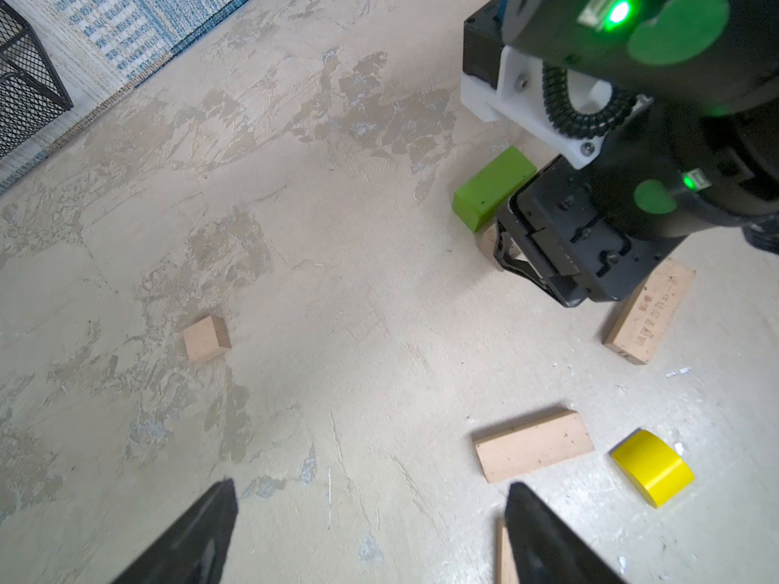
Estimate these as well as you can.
> Would the small tan wooden cube at [205, 335] be cut away before the middle if you cropped the photo bit by bit from its right side?
no
> Moving rightward in the image from the small tan wooden cube at [205, 335], is the gripper heading away from or toward the tan block at [634, 339]?
toward
> If this picture were rotated 180 degrees, would the green block at [504, 175] end up to the left or right of the tan block at [634, 339]?
right
> Discarding the one that sits lower in the picture, which of the small tan wooden cube at [205, 335] or the green block at [504, 175] is kept?
the green block
> In top-left-origin pixel coordinates, would checking whether the y of the tan block at [634, 339] is below the y of the green block at [504, 175] numerically return true?
no
